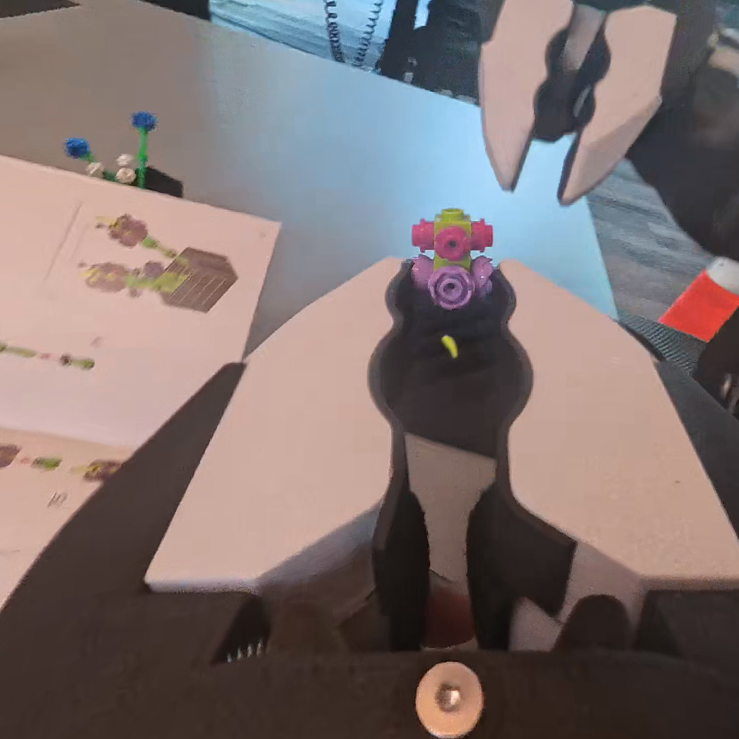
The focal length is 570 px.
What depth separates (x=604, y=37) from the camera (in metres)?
0.191

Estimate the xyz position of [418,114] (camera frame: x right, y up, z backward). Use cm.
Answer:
(5.8, 28.6, -60.2)

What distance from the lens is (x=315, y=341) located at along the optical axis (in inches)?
4.01

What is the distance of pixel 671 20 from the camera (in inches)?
7.53

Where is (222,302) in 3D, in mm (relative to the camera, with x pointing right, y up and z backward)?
(-54, 28, -233)

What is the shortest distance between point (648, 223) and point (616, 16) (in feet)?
8.335

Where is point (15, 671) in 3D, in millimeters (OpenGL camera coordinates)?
(-33, -28, -65)

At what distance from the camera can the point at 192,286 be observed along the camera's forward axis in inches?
9.17

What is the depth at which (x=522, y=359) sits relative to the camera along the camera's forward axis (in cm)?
9.2

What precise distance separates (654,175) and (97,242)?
29.2 centimetres

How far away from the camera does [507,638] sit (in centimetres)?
19.4

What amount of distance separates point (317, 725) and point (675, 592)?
1.51 inches

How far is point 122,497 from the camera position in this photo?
80mm

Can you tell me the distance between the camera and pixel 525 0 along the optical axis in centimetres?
19.6

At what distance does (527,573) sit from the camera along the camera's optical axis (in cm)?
7.4
